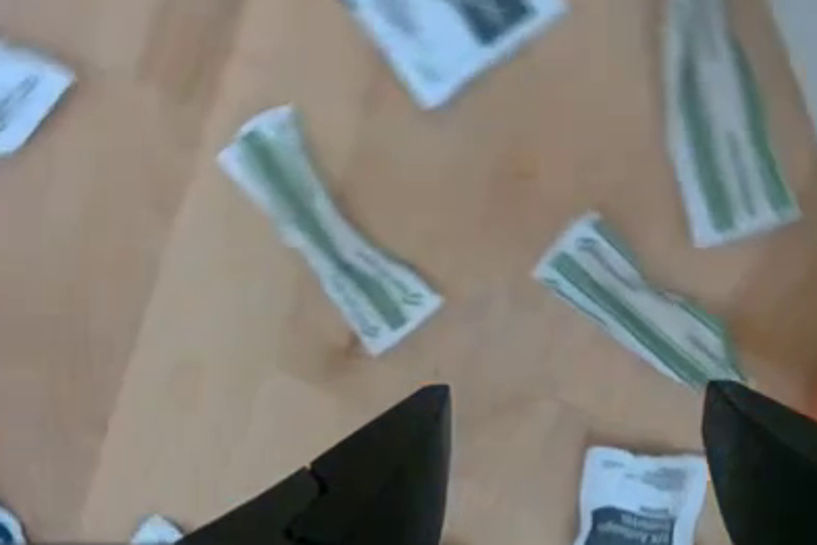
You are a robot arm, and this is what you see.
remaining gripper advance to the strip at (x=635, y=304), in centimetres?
12.4
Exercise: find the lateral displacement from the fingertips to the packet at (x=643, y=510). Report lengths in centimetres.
4.0 right
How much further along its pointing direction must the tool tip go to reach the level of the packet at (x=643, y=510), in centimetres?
11.4
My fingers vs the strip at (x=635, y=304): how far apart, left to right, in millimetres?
33 right
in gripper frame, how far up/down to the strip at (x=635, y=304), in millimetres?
31 down
